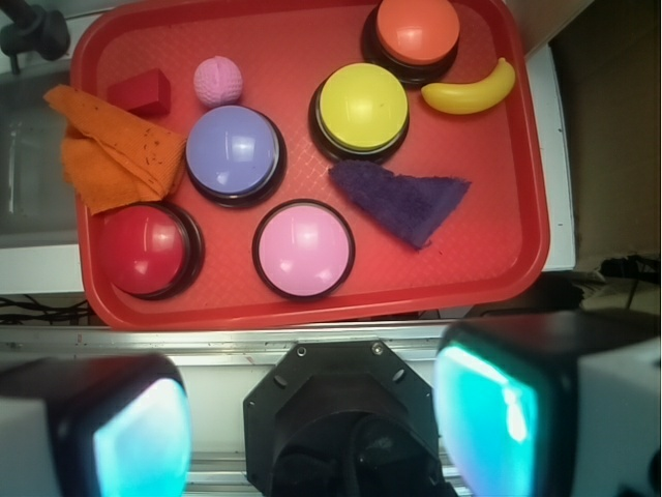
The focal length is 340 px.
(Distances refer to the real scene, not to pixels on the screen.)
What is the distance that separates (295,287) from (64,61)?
0.311 m

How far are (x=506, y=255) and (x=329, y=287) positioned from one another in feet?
0.542

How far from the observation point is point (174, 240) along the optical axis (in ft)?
0.857

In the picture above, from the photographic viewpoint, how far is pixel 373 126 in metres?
0.265

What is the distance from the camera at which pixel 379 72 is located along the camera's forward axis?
268 millimetres

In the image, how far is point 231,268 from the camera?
11.59 inches

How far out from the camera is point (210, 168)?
265 mm

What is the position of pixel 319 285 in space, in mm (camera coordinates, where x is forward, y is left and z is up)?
(262, -4, -24)

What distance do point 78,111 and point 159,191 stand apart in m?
0.093

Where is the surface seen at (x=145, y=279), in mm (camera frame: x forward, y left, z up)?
(258, 129, -20)

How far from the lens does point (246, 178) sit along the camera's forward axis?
26.6 centimetres

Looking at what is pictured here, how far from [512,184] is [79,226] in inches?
15.04

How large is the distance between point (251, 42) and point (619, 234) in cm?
36.8

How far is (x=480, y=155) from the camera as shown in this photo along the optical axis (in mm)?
302

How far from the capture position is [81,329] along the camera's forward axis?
28.9 cm

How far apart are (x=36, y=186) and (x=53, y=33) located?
0.146m

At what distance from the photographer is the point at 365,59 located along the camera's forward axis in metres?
0.302

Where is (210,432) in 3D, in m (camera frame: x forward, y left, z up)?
(0.287, 0.089, -0.154)
